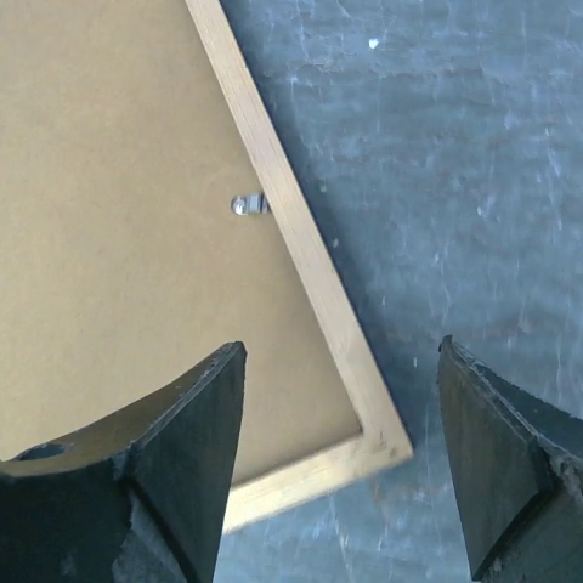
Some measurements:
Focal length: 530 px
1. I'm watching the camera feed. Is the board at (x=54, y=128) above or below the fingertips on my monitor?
above
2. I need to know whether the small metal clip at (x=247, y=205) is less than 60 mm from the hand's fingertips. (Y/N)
N
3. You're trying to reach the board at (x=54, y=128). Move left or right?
left
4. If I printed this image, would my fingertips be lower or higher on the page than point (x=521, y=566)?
higher
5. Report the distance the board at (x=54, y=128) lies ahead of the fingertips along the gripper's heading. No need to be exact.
150 mm
